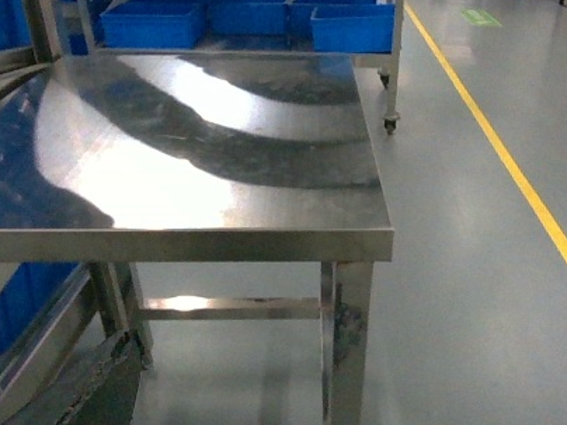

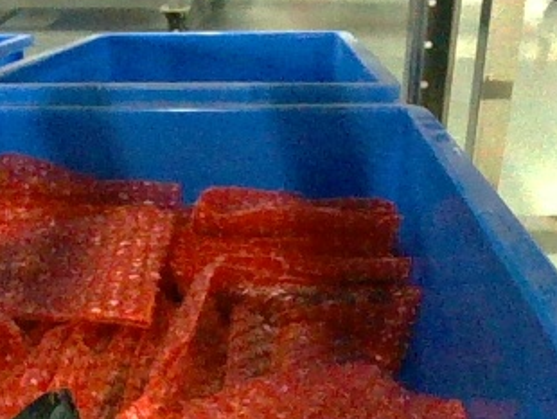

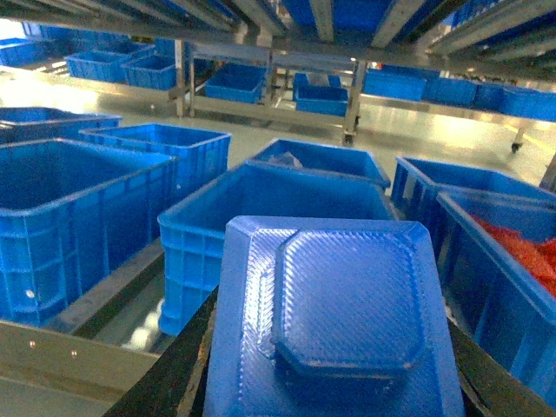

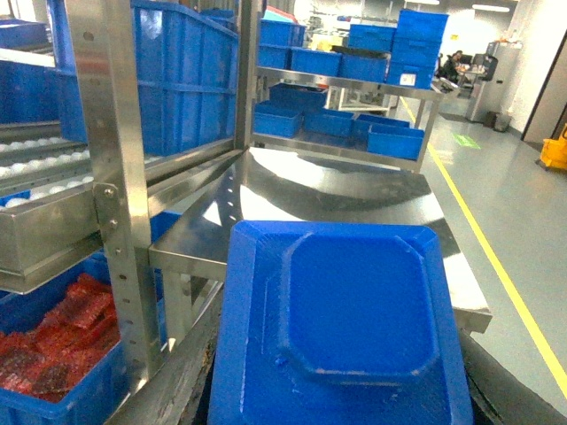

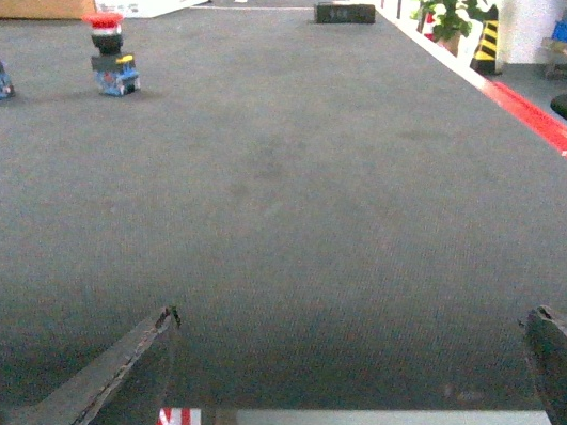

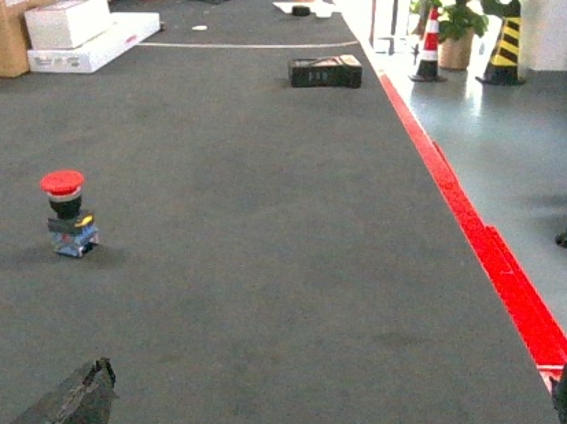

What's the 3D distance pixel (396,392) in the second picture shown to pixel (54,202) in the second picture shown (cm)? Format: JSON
{"estimate_cm": 30.0}
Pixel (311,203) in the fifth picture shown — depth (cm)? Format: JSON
{"estimate_cm": 26.6}
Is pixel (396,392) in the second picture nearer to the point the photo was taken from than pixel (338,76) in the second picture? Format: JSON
{"estimate": true}
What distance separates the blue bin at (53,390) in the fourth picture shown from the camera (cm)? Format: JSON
{"estimate_cm": 71.7}
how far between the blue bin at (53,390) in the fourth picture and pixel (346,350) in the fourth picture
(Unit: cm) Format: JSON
{"estimate_cm": 87.7}
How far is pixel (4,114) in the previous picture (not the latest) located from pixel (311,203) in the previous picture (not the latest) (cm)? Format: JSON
{"estimate_cm": 33.8}
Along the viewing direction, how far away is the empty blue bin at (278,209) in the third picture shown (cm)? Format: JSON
{"estimate_cm": 82.3}
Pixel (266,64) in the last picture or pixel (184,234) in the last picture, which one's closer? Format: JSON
{"estimate": "pixel (184,234) in the last picture"}
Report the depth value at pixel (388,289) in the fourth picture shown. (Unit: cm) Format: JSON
{"estimate_cm": 6.8}
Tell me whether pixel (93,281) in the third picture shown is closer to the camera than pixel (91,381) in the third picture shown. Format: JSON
{"estimate": false}
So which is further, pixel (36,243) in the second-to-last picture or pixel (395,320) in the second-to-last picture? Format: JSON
{"estimate": "pixel (36,243) in the second-to-last picture"}
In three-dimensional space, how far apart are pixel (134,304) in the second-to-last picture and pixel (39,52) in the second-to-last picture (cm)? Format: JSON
{"estimate_cm": 67.4}
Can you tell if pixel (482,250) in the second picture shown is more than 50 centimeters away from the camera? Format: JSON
{"estimate": false}
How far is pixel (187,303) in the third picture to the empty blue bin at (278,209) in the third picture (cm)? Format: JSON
{"estimate_cm": 40.5}
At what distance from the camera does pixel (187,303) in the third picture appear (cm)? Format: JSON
{"estimate_cm": 45.6}
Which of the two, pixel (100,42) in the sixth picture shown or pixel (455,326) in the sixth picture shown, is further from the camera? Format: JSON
{"estimate": "pixel (100,42) in the sixth picture shown"}
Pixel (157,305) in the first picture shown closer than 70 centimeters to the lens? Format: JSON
{"estimate": false}
